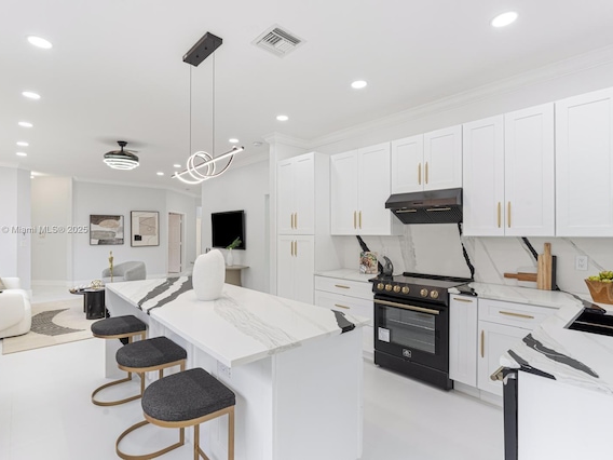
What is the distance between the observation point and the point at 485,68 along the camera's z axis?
2.87 meters

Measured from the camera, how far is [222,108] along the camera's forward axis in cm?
371

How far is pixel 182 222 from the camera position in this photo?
1114 cm

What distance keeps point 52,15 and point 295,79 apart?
5.85 feet

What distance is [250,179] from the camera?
6103 millimetres

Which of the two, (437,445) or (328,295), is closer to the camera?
(437,445)

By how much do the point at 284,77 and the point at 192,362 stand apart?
8.01 feet

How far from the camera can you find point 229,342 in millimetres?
1475

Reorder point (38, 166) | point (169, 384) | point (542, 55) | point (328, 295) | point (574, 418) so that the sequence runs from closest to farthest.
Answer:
1. point (574, 418)
2. point (169, 384)
3. point (542, 55)
4. point (328, 295)
5. point (38, 166)

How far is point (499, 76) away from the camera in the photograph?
3.02m

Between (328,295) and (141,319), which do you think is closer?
(141,319)

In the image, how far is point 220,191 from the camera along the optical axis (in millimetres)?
6860

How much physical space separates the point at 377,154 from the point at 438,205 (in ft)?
3.26

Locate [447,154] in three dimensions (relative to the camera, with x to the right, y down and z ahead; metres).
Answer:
(1.32, -0.71, 3.20)

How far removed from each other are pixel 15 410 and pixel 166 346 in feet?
5.10

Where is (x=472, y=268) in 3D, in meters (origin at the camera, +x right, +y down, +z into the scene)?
(1.62, 0.38, 3.36)

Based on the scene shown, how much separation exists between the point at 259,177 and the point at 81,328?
3.57 m

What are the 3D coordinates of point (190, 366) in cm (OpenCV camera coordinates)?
(-81, 95, 231)

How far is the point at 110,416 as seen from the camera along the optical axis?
252 cm

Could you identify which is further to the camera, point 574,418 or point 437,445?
point 437,445

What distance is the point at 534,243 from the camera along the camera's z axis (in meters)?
2.99

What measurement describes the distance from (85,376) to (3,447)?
43.2 inches

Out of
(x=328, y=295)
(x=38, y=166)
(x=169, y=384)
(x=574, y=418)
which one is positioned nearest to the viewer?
(x=574, y=418)
